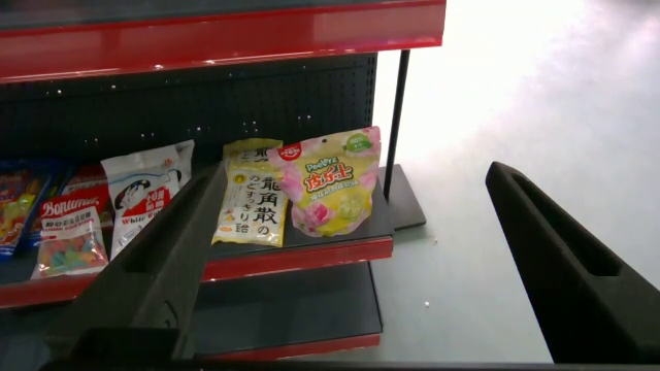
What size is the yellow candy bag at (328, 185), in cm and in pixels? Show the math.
True size ≈ 15.2 cm
Edge pixels: (287, 195), (376, 175)
Apparent size = √((376 − 287)² + (195 − 175)²) = 91 px
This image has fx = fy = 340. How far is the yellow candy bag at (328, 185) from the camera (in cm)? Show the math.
Distance = focal length × true size / apparent size = 340 × 15.2 / 91 = 56.8 cm
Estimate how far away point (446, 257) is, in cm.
118.3
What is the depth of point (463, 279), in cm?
113.3
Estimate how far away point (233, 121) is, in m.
0.75
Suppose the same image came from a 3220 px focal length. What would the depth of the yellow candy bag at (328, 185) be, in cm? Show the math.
Distance = focal length × true size / apparent size = 3220 × 15.2 / 91 = 537.8 cm
